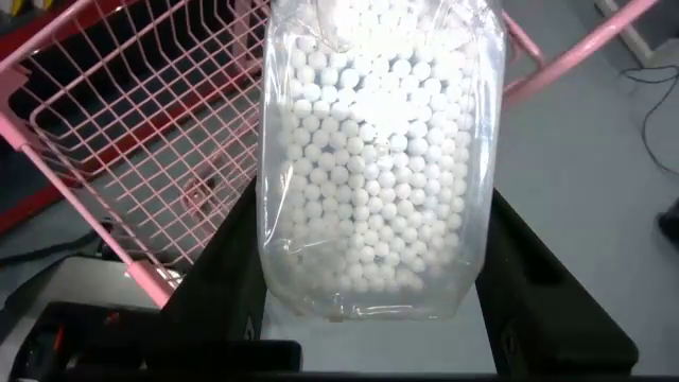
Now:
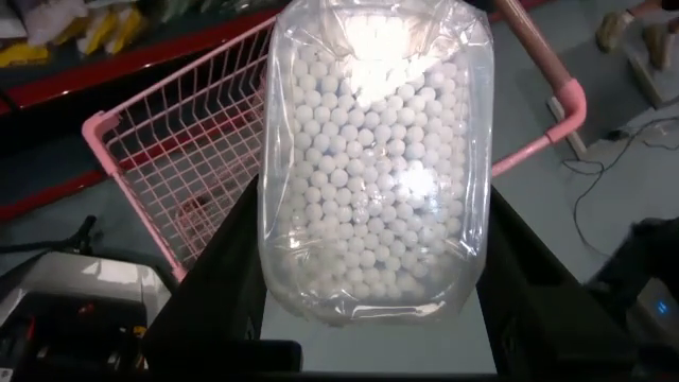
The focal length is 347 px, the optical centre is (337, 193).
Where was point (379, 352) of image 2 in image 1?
[430, 319]
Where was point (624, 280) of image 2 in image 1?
out of view
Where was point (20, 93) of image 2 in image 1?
out of view
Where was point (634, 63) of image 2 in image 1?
out of view
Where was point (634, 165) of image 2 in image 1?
out of view
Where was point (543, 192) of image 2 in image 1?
[601, 113]
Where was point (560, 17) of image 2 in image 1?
out of view
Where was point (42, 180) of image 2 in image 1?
[35, 184]
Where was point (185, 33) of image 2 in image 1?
out of view
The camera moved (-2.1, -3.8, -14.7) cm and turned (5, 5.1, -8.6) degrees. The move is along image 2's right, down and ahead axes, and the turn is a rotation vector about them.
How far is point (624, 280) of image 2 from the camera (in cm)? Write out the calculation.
Match in image 1: out of view, so can't triangulate
Depth ≈ 132.3 cm
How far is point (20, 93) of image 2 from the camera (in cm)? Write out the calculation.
Match in image 1: out of view, so can't triangulate
Depth ≈ 65.4 cm
